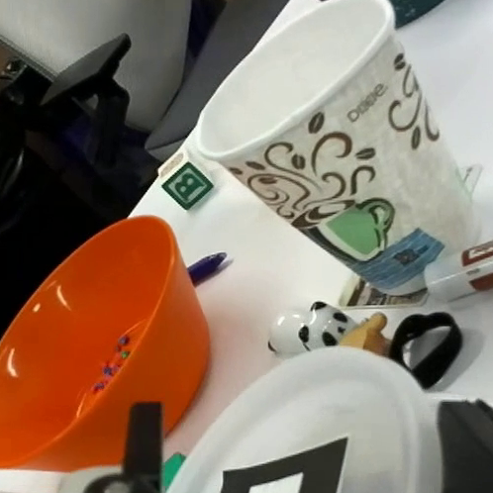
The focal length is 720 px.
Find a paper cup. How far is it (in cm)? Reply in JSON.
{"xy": [317, 126], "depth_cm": 27.4}
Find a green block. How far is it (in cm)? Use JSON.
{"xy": [185, 185], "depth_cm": 56.3}
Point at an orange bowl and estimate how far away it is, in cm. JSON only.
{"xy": [101, 351], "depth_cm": 50.5}
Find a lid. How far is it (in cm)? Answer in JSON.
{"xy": [308, 480], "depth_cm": 20.9}
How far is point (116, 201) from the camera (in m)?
1.903
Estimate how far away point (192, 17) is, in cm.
157.9
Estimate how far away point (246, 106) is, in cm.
33.1
